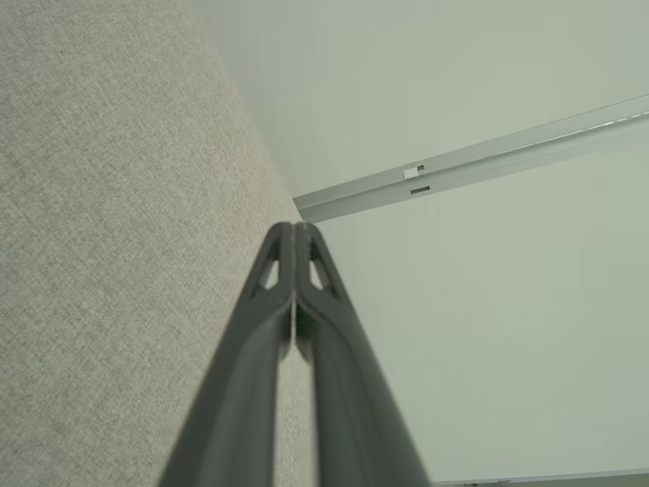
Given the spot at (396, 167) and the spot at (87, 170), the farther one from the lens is the spot at (396, 167).
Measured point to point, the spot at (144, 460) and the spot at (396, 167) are 0.65 meters apart.
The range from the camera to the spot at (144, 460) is 0.18 meters.
